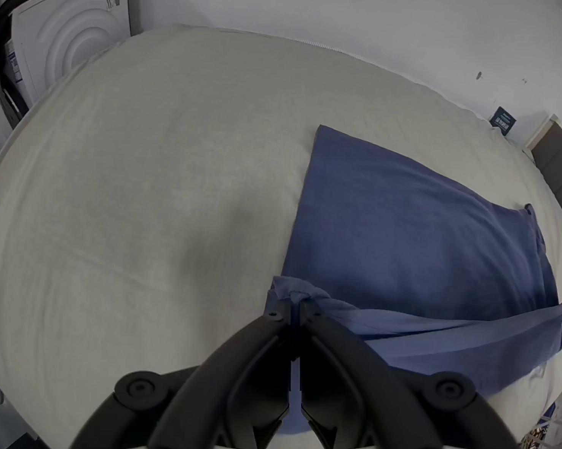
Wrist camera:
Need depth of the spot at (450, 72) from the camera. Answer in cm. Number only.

57.0

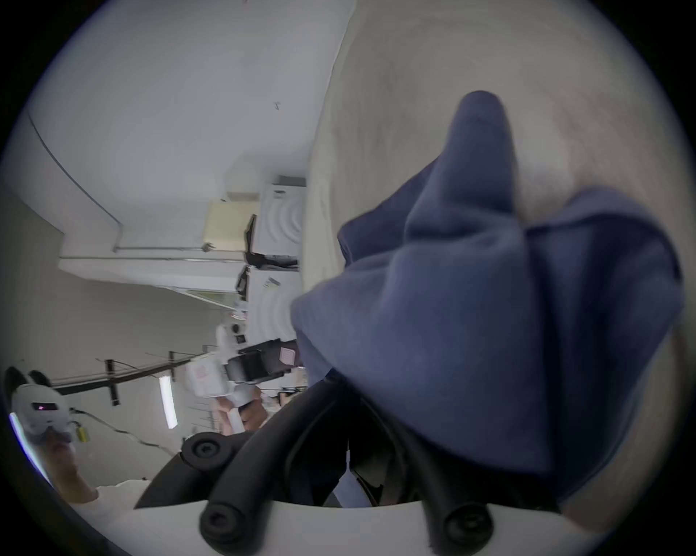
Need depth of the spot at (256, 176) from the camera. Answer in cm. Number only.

142.7

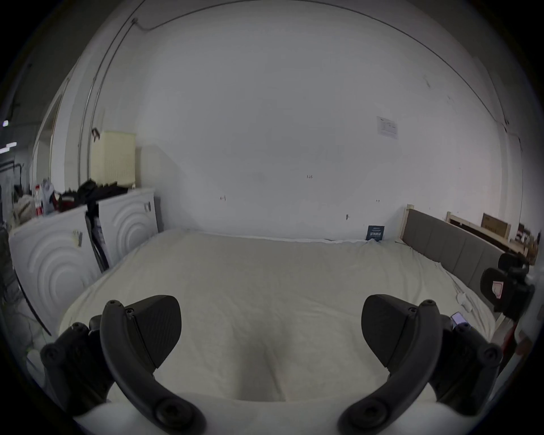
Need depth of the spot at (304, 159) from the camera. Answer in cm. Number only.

110.2

